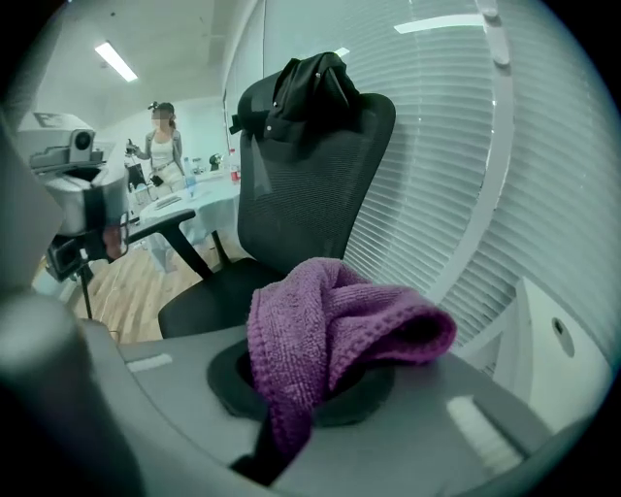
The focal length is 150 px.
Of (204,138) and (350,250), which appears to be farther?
(204,138)

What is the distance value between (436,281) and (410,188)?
0.236 m

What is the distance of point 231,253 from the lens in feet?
4.436

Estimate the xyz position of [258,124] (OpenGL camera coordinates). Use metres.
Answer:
(-0.161, 0.380, -0.384)

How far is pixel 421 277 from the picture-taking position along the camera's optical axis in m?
0.325

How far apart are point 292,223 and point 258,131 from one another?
1.124 ft

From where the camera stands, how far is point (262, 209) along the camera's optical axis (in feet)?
1.576

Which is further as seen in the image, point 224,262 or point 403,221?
point 224,262

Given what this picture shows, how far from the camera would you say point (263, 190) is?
1.519 feet

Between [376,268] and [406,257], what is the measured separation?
0.115m

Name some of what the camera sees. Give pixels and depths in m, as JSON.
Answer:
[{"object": "chair", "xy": [292, 176], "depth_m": 0.394}]

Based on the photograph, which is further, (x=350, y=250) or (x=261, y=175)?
(x=350, y=250)

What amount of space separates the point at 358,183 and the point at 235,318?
500 mm

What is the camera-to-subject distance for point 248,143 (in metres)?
0.457

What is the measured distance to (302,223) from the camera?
0.414 meters

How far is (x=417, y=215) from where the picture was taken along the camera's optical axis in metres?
0.304

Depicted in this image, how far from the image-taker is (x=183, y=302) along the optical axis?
16.00 inches

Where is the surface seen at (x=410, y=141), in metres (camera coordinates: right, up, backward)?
(0.237, 0.234, -0.257)
